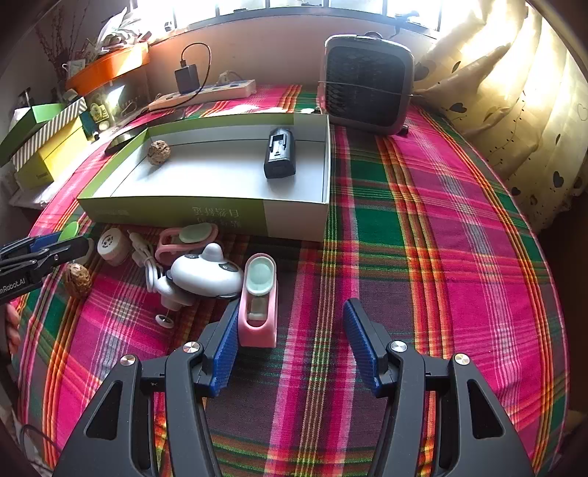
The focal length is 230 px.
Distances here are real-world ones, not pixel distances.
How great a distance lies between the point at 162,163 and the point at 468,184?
1.216 ft

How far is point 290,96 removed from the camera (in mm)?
372

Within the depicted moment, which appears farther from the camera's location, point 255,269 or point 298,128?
point 298,128

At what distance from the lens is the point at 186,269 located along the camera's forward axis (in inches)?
4.41

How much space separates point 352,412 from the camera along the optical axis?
0.091 m

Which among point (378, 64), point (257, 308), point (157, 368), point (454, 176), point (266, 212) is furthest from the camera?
point (454, 176)

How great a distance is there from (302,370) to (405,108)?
291 millimetres

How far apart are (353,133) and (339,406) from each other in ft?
0.944

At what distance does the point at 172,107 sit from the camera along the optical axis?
387 mm

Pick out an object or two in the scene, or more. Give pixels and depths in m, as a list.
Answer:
- pink case [259, 308]: 0.107 m
- white panda gadget [206, 273]: 0.113 m
- small white jar [110, 246]: 0.134 m
- small fan heater [366, 81]: 0.205 m
- shallow green-and-white box [176, 211]: 0.142 m
- walnut [159, 152]: 0.209 m

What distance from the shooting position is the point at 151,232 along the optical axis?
0.538 ft

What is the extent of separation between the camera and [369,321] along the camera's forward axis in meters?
0.092

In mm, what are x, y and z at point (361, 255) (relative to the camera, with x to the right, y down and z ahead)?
(47, 6, 148)

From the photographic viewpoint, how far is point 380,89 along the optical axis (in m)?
0.205

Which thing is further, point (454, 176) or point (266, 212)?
point (454, 176)

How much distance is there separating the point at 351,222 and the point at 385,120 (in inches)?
6.68

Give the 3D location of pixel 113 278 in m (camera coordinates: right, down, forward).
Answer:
(-0.142, 0.026, 0.138)

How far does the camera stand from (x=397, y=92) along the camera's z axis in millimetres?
199
